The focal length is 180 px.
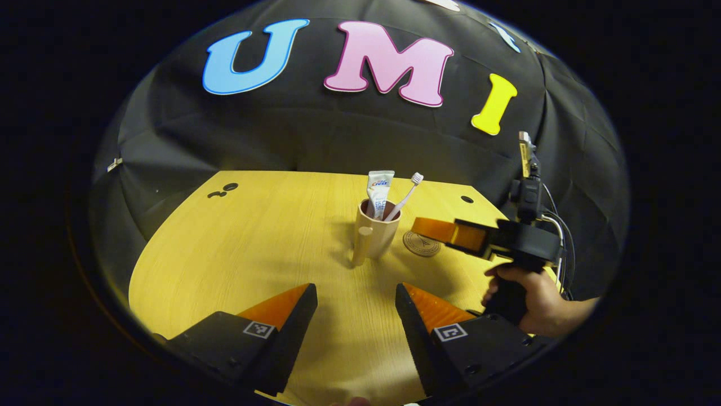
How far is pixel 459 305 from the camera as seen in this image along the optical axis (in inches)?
9.57

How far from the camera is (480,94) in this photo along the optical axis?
1.268ft

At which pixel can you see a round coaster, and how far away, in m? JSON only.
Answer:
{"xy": [422, 243], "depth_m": 0.378}

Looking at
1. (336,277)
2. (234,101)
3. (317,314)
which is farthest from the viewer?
(234,101)

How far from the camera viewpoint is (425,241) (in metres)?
0.387

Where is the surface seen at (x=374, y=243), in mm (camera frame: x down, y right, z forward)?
(71, 26, 307)

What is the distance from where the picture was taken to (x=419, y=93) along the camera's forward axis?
40.8cm

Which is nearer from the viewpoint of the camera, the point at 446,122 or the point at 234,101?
the point at 234,101

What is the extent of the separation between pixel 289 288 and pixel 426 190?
54.4 centimetres

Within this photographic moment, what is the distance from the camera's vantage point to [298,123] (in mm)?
453

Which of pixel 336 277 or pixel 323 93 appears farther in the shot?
pixel 323 93

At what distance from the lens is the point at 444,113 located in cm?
45.9

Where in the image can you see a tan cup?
(374, 234)

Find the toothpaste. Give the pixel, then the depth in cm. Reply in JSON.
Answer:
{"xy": [379, 192], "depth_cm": 29.7}

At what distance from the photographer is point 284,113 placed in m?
0.418

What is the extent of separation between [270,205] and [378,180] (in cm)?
29.5

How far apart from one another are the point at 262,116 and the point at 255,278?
1.571ft

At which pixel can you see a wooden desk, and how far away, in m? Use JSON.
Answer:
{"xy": [253, 248], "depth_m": 0.300}

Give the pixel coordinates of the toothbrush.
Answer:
(406, 193)

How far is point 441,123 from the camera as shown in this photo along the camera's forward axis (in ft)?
1.598

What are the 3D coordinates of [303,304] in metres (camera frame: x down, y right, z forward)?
(0.078, -0.040, 0.106)

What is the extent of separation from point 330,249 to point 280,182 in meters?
0.323
